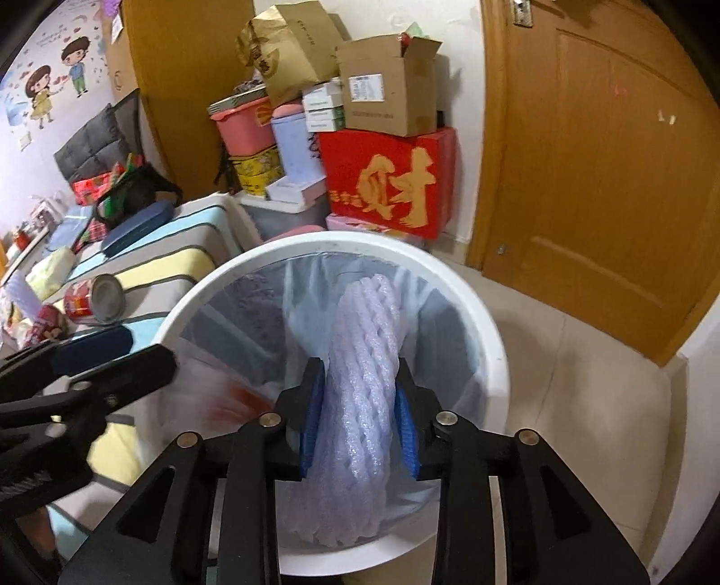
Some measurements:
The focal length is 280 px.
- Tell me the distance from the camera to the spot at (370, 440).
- About 0.08 m.
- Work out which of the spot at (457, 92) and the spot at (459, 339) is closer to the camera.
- the spot at (459, 339)
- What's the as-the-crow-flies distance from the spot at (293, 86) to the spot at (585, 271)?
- It comes to 0.99 m.
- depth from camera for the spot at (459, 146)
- About 0.66 m.
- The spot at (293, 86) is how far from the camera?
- Around 0.60 m.
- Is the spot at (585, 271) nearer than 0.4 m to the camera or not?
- nope
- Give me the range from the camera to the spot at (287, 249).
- Its depth is about 0.23 m.
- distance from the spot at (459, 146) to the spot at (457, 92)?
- Just about 0.16 m.
